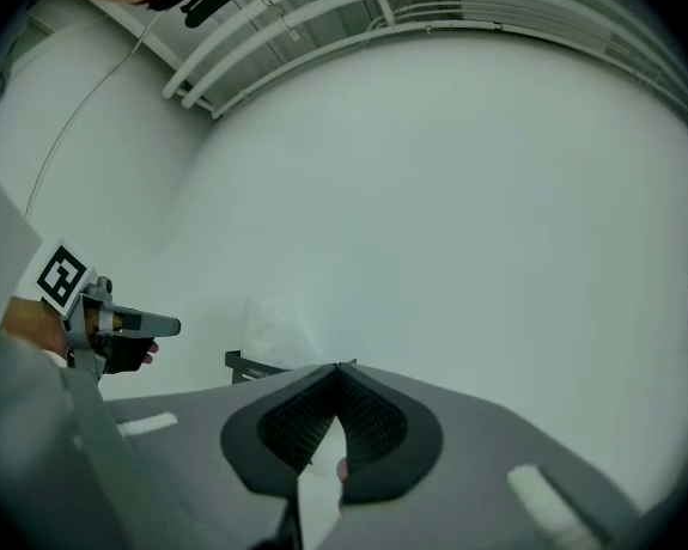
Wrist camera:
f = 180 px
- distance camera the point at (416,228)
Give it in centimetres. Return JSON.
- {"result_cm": 32.3}
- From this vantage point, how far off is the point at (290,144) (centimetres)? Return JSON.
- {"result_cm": 55.3}
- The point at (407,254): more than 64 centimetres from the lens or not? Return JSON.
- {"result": false}
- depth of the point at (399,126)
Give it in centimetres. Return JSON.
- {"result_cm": 40.0}
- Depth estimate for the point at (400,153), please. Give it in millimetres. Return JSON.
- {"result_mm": 377}
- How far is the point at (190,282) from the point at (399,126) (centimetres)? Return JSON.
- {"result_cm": 85.5}
